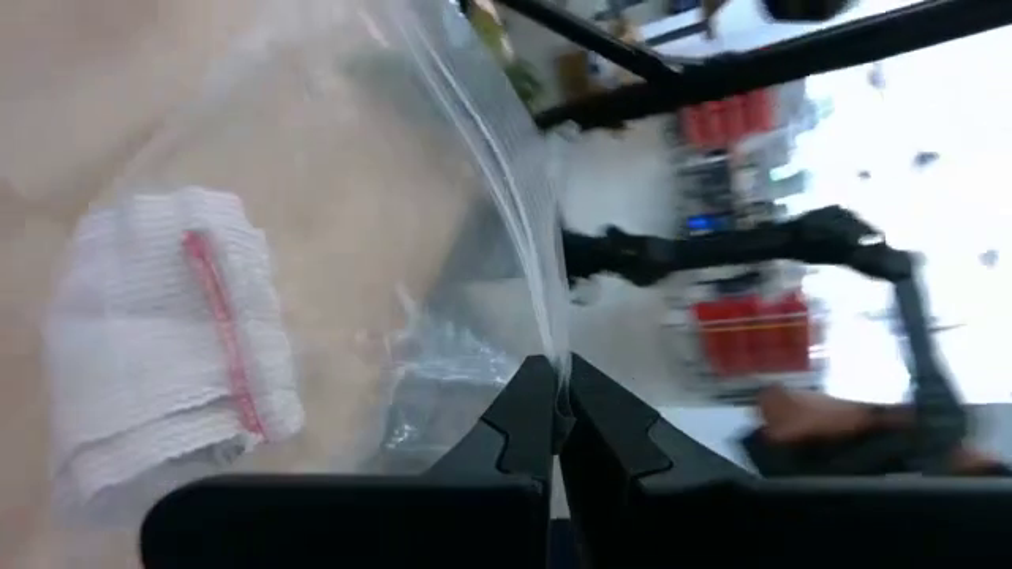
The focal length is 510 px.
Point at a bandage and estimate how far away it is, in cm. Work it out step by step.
Location: (166, 342)
Edge pixels: (49, 368), (283, 328)
Span in the image = √((283 − 49)² + (368 − 328)²) = 237 px
Actual span ≈ 12.3 cm
Depth = focal length × actual span ÷ span in the image = 510 × 12.3 ÷ 237 = 26.5 cm
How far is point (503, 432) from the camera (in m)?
0.069
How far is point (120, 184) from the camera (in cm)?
26.3
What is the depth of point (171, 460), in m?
0.266
